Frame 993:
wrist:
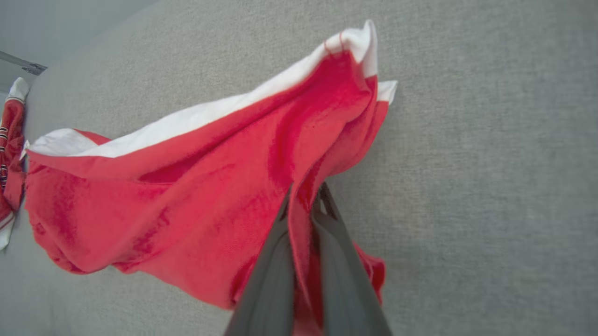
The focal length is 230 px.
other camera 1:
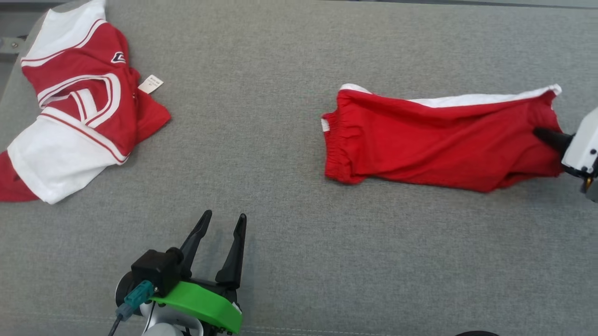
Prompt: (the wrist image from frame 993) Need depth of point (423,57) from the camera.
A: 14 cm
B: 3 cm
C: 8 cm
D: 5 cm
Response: A

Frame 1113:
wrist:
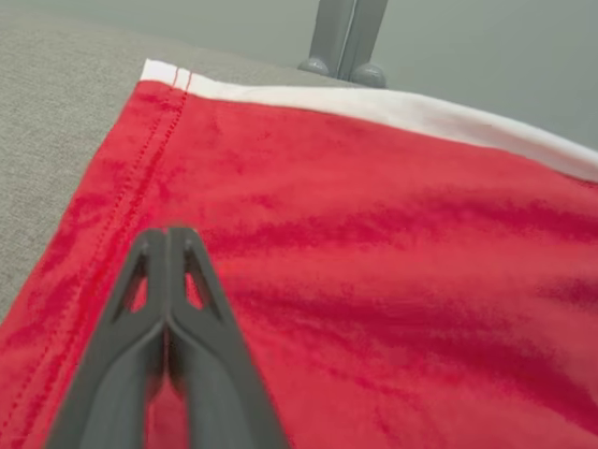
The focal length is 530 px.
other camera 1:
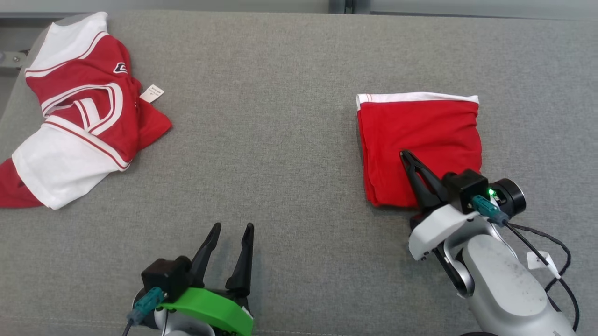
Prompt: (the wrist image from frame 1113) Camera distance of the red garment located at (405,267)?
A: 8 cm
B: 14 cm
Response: B

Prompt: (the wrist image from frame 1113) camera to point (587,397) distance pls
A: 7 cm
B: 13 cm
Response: B

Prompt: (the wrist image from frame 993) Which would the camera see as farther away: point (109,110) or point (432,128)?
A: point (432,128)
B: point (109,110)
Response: B

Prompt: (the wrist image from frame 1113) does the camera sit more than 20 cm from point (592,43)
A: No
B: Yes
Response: B

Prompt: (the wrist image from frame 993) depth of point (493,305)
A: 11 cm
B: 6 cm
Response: A

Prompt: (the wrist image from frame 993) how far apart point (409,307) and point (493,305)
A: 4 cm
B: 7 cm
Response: A

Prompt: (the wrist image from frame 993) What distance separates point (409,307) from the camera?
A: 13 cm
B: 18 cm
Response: A

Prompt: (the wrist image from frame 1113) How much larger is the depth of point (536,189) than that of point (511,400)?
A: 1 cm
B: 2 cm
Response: B

